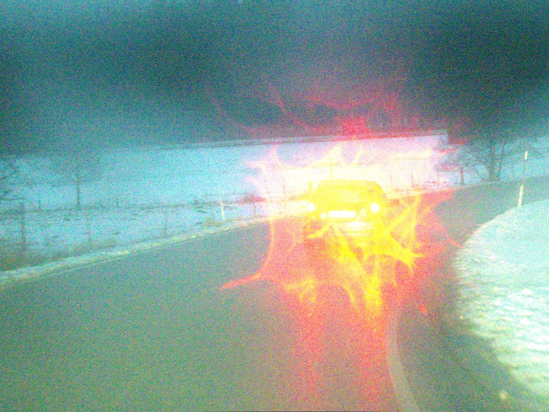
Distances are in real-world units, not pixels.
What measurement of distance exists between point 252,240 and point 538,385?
45.0ft

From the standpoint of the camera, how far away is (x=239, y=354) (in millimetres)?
10543

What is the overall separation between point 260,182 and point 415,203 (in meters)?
3.00

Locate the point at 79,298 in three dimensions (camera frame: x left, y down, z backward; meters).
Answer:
(2.47, 1.16, -14.89)

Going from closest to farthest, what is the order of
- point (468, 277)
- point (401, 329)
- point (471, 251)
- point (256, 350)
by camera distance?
point (256, 350) < point (401, 329) < point (468, 277) < point (471, 251)

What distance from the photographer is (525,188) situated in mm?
45301

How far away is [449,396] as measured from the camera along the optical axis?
8.69 m

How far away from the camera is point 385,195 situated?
2260cm

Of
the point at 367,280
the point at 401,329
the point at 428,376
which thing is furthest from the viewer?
the point at 367,280

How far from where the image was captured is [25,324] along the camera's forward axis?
12054 mm

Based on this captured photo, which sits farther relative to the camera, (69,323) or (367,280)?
(367,280)

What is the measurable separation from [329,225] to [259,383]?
13652 millimetres

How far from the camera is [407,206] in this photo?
22604 millimetres

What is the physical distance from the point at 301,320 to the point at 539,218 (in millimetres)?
26411

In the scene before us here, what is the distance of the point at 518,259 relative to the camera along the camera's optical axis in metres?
22.7

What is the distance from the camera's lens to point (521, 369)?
9.98 metres

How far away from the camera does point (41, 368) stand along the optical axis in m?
9.52

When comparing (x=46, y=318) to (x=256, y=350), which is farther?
(x=46, y=318)

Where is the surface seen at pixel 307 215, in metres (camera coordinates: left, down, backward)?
(-0.65, 0.18, -22.80)

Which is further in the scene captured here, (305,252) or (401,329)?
(305,252)

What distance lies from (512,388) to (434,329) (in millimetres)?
3297

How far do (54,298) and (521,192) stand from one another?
32.7 metres

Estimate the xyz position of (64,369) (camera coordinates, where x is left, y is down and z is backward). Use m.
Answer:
(1.69, 1.31, -9.51)
